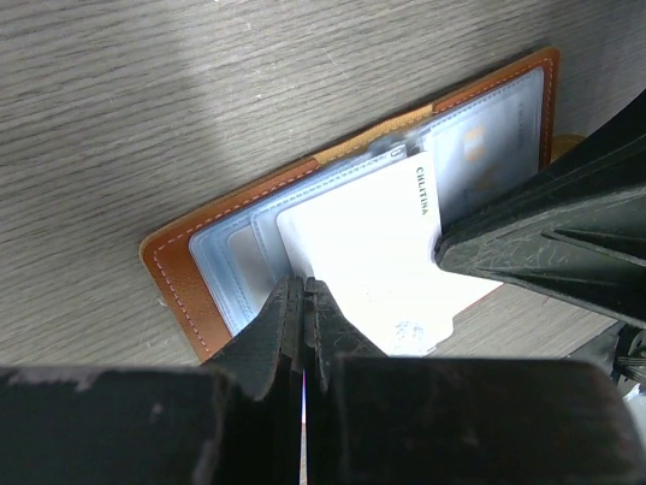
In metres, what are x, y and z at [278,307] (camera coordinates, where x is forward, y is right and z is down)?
(0.113, -0.011, 0.015)

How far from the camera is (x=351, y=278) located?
0.529 ft

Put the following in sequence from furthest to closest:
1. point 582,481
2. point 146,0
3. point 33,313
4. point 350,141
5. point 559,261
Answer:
1. point 559,261
2. point 350,141
3. point 33,313
4. point 146,0
5. point 582,481

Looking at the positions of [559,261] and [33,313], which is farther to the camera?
[559,261]

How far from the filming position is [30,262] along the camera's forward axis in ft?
0.38

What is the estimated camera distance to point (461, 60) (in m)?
0.15

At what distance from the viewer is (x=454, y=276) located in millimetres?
188

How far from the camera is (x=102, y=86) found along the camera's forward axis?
10.5cm

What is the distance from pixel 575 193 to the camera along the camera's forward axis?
14.7 centimetres

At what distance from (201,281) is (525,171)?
0.430ft

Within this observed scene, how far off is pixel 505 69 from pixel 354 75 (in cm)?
6.1

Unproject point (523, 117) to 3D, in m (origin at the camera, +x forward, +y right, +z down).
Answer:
(0.173, 0.074, -0.046)

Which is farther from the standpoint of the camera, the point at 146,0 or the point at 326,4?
the point at 326,4

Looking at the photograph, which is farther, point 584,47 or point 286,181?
point 584,47

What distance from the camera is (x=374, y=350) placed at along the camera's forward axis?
0.288ft

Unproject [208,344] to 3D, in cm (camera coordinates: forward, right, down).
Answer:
(15.0, -3.6, 3.3)

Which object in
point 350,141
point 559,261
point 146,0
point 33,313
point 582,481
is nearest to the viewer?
point 582,481

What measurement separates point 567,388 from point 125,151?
110 millimetres

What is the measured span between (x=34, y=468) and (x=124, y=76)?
9.7 centimetres

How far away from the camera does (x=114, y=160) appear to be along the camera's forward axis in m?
0.11

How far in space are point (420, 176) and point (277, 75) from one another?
0.190 ft

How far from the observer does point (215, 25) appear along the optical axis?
111mm

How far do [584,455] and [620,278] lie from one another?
16.8 centimetres
